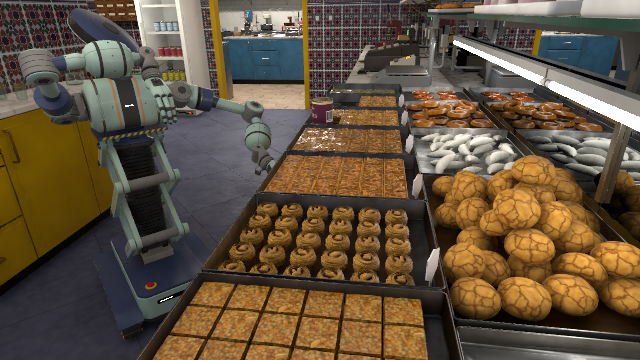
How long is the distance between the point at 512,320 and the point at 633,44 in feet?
1.673

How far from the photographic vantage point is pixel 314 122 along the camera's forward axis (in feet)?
4.678

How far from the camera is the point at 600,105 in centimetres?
72.8

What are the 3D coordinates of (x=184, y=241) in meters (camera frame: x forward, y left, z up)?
(2.228, 0.766, -0.348)

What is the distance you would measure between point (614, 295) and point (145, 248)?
6.131ft

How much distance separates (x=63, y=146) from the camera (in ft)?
7.484

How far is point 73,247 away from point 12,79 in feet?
3.562

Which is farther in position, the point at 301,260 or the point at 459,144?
the point at 459,144

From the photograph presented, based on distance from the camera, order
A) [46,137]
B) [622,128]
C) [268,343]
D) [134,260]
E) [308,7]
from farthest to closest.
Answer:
[308,7] → [46,137] → [134,260] → [622,128] → [268,343]

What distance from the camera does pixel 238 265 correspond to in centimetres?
63.0

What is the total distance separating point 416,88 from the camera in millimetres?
2091

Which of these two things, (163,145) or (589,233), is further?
(163,145)

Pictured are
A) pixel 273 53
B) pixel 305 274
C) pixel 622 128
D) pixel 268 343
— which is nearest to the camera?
pixel 268 343

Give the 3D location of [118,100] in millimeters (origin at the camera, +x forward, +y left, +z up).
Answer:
(1592, 814, 321)

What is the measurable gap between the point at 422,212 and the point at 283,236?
0.297 m

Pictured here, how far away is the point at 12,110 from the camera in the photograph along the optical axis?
194.8 cm

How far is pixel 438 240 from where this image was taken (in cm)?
74.4

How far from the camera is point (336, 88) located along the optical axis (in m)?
2.159

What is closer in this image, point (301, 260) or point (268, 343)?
point (268, 343)

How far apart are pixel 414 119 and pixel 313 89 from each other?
430.1 centimetres

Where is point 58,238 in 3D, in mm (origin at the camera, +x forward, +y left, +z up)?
(2279, 1513, -338)

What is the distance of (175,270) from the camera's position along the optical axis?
187.7 centimetres

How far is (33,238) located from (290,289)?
84.66 inches
